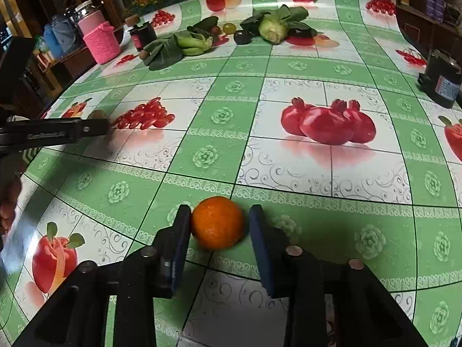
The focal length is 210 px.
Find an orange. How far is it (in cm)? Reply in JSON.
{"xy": [217, 223], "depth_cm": 10.8}
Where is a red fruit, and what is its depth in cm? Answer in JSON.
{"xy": [364, 130], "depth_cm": 14.7}
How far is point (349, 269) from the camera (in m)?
0.061
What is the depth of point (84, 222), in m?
0.154
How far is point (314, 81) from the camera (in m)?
0.203
